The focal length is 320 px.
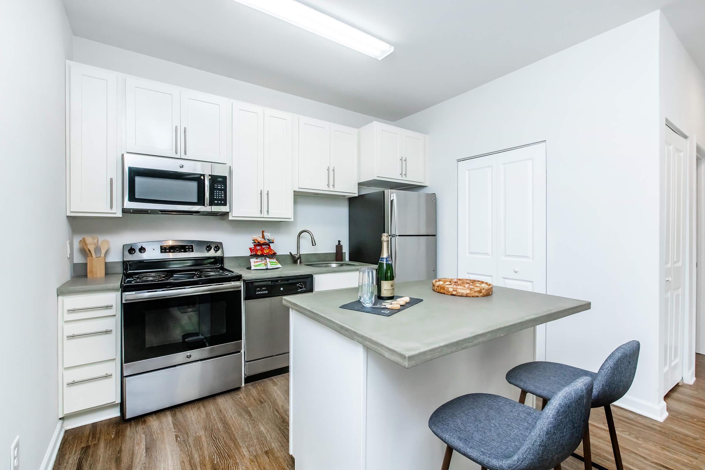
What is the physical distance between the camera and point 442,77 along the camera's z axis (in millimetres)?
3146

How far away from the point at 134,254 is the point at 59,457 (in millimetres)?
1372

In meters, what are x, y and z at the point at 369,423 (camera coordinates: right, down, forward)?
(0.06, 0.68, 1.16)

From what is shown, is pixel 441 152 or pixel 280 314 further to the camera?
pixel 441 152

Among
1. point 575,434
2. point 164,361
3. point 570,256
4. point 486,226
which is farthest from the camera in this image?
point 486,226

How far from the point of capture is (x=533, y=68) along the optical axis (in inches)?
114

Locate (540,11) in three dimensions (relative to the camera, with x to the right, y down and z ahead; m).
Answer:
(1.29, -1.53, 2.21)

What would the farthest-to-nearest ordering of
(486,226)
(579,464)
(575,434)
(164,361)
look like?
(486,226)
(164,361)
(579,464)
(575,434)

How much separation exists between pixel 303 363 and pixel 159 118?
2.22m

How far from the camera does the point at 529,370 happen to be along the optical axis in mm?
1498

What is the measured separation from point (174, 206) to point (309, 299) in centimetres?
165

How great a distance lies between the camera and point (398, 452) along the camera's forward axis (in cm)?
125

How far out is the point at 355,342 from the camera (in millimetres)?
1187

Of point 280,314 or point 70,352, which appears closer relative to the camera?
point 70,352

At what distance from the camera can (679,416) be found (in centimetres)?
222

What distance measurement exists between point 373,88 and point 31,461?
3.61m

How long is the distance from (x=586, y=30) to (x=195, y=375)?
12.7 feet

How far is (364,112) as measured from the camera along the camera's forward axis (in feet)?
13.5

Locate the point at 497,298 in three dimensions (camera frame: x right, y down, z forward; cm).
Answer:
(75, 33, 167)

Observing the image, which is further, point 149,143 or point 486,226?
point 486,226

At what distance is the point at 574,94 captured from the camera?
103 inches

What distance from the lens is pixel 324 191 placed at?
3.43 metres

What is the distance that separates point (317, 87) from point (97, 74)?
1821 mm
